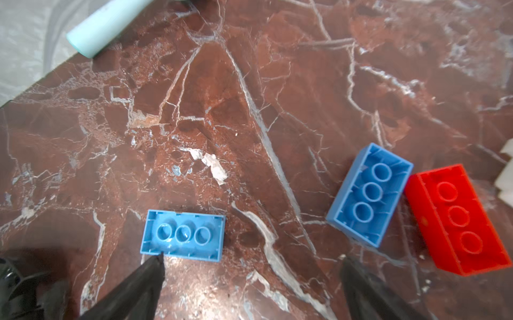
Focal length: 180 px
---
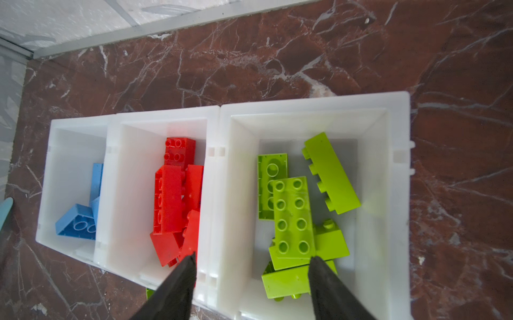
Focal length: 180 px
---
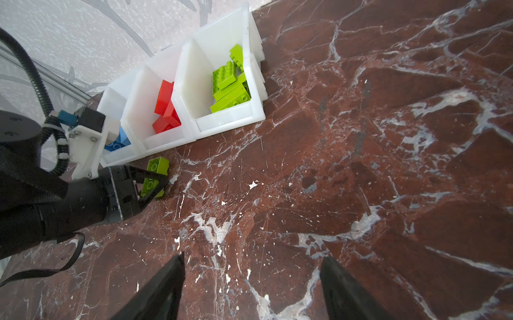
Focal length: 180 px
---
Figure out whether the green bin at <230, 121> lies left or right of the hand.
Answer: left
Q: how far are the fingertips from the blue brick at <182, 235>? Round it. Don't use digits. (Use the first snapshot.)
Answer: three inches
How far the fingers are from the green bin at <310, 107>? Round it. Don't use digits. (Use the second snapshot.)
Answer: four inches
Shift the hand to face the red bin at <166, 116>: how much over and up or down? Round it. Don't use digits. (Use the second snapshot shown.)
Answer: left three inches and up two inches
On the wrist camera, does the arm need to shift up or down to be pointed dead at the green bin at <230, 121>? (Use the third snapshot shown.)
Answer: up
